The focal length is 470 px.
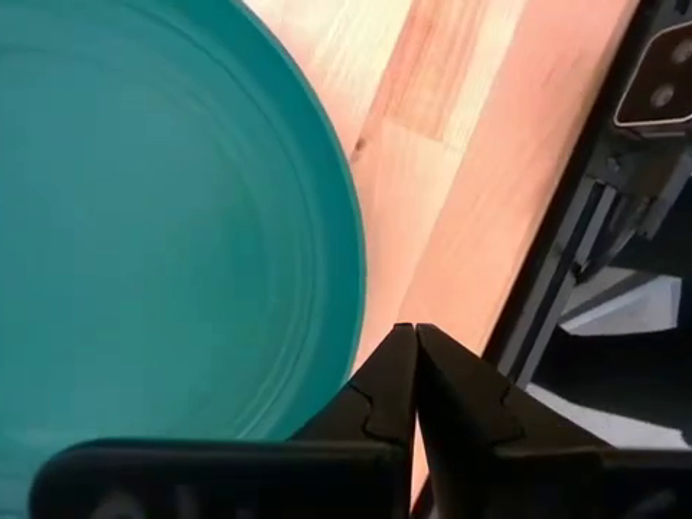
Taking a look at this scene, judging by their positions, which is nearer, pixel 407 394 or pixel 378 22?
pixel 407 394

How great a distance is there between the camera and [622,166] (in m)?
0.214

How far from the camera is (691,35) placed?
0.600ft

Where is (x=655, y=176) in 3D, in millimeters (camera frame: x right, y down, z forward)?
(130, -35, 192)

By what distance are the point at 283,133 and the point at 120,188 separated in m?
0.072

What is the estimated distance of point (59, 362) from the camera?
0.199 m

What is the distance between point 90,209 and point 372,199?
0.120m

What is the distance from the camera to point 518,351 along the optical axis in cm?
23.1

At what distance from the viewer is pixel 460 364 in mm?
81

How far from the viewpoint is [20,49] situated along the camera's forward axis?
182 mm

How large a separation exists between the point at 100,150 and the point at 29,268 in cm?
5.7

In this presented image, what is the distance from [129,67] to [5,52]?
0.148 ft

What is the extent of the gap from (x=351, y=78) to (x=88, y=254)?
13.5 centimetres

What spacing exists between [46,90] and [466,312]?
20.5 cm

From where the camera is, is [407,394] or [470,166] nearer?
[407,394]

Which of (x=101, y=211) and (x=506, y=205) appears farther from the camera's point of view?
(x=506, y=205)

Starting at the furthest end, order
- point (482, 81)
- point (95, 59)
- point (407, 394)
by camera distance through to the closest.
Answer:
point (482, 81) > point (95, 59) > point (407, 394)

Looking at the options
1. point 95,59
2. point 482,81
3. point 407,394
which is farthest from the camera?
point 482,81

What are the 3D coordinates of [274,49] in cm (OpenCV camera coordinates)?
(-2.7, -8.0, 17.9)

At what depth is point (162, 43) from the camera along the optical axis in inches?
7.33

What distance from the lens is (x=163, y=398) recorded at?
0.206 metres

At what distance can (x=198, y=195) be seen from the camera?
0.200 m

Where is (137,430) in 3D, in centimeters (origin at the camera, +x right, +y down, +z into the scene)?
(-9.2, 7.5, 20.5)
